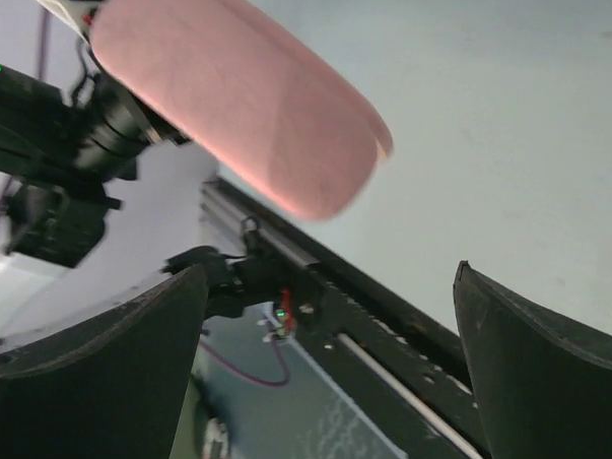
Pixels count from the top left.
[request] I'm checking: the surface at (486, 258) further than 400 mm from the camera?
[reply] No
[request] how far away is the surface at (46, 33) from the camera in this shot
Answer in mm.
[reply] 638 mm
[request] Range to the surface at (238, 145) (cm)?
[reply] 20.8 cm
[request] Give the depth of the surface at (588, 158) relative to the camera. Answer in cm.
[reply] 27.2 cm
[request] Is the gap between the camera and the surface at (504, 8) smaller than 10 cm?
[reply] No
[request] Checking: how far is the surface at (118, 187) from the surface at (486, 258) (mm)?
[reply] 643 mm
